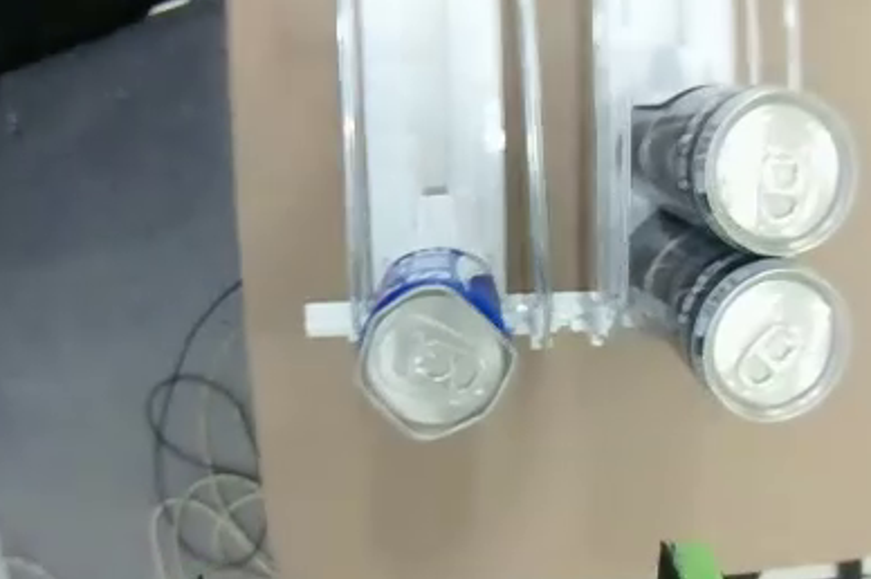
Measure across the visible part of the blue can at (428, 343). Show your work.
True span ≈ 5.0 cm
Opposite edges: (359, 365), (503, 321)
Apparent span = sqrt((503 - 359)^2 + (365 - 321)^2) = 151 px
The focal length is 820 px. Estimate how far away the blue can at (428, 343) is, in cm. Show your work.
Depth = focal length * true span / apparent span = 820 * 5.0 / 151 = 27.2 cm
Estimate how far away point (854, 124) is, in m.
0.38
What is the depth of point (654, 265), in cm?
33.3
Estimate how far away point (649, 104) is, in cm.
35.6
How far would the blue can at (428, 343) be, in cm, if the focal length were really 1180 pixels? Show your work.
Depth = focal length * true span / apparent span = 1180 * 5.0 / 151 = 39.1 cm
